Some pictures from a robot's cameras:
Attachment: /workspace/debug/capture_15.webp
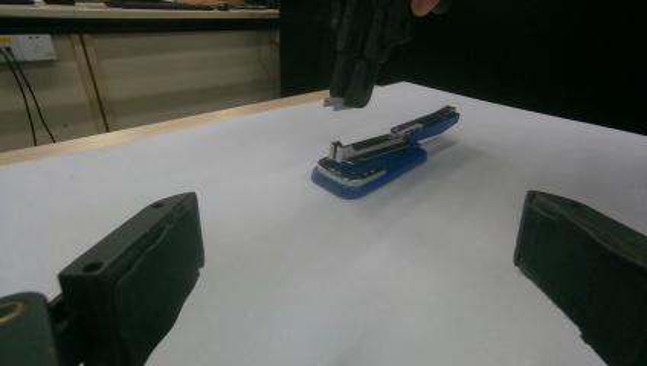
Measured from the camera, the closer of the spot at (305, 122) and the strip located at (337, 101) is the strip located at (337, 101).
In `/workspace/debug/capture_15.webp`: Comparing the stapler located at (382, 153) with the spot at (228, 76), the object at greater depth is the spot at (228, 76).
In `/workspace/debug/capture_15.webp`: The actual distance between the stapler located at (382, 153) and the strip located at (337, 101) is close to seven centimetres.
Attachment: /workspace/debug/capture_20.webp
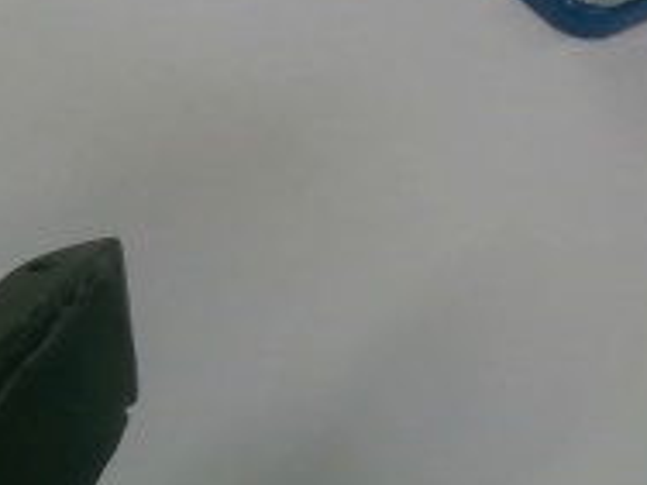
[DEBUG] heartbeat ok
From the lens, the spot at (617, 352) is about seventeen centimetres away.
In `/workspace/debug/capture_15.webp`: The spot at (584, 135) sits forty-eight centimetres from the camera.
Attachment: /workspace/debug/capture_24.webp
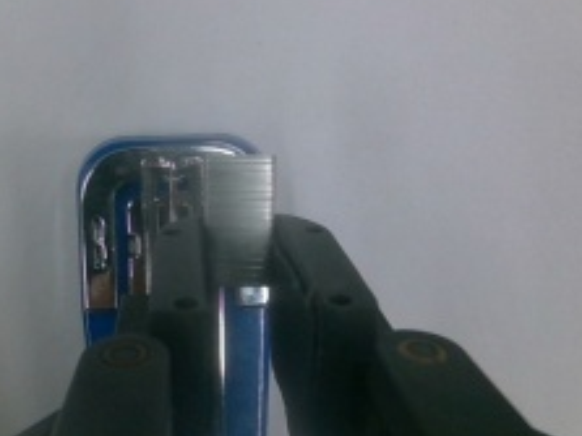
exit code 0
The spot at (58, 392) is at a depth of seventeen centimetres.
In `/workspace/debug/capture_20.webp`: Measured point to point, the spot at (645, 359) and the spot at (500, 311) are four centimetres apart.
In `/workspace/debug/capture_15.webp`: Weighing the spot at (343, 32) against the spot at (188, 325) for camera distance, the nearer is the spot at (188, 325).
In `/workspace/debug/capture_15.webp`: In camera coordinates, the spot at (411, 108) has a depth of fifty-four centimetres.
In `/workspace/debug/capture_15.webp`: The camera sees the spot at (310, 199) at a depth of twenty-nine centimetres.
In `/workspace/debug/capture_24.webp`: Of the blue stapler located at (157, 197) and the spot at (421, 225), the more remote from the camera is the spot at (421, 225).
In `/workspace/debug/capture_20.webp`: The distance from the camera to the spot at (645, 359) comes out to seventeen centimetres.
